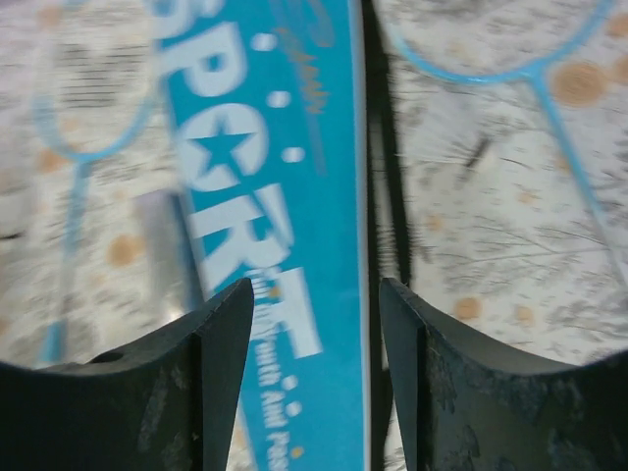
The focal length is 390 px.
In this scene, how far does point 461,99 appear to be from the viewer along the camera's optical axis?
1.138ft

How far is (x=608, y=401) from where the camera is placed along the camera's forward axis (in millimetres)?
38

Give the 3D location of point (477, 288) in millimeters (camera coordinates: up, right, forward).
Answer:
(-43, 138, 331)

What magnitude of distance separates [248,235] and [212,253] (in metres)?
0.044

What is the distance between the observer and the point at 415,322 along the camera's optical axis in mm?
99

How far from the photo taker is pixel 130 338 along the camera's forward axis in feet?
1.458

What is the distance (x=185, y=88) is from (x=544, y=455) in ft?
1.512

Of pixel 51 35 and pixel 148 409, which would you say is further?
pixel 51 35

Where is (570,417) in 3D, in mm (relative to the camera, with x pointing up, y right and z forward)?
(-20, 29, 43)

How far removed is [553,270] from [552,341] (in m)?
0.058

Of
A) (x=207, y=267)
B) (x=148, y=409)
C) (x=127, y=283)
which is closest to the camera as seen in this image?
(x=148, y=409)

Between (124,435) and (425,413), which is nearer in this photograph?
(124,435)

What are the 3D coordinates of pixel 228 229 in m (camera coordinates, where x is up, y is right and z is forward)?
(0.011, -0.093, 0.399)

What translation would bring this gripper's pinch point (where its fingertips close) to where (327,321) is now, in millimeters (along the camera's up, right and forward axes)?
(-56, 10, 205)

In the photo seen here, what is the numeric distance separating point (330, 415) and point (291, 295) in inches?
4.47

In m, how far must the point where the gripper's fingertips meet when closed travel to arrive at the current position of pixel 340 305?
0.207

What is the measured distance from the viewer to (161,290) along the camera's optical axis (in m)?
0.381

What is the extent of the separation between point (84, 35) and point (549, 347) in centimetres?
64.6

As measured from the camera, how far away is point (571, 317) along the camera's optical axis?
30.7 centimetres

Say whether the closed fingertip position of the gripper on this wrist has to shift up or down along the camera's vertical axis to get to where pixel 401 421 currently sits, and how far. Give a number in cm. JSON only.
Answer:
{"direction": "down", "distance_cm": 3.7}

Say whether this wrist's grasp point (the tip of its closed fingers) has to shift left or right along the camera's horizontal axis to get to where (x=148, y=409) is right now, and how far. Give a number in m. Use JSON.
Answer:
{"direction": "left", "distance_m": 0.026}

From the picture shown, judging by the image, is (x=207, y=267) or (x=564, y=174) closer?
(x=564, y=174)

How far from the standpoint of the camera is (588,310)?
30.3 centimetres

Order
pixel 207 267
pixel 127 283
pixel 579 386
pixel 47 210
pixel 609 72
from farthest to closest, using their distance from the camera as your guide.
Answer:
pixel 47 210
pixel 127 283
pixel 207 267
pixel 609 72
pixel 579 386

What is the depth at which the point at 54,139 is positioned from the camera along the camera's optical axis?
20.08 inches

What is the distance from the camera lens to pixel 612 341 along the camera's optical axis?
297 mm

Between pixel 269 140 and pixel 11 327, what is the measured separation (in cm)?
43.8
